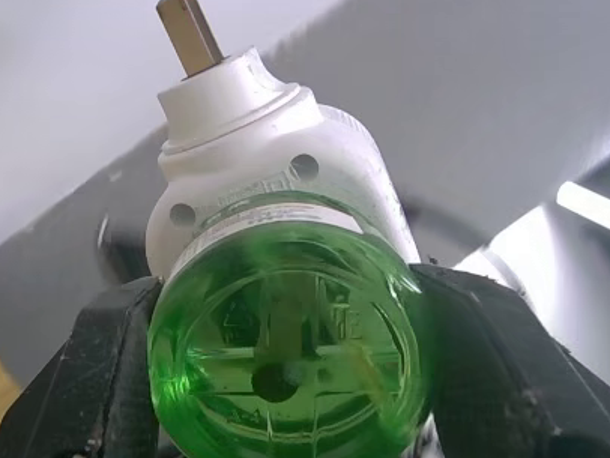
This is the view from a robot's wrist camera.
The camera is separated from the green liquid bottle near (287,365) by 85 mm.
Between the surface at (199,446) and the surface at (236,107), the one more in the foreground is the surface at (199,446).
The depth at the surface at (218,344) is 84 mm.
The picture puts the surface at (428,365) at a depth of 86 mm.
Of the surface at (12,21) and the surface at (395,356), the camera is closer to the surface at (395,356).
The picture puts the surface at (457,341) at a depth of 81 mm.
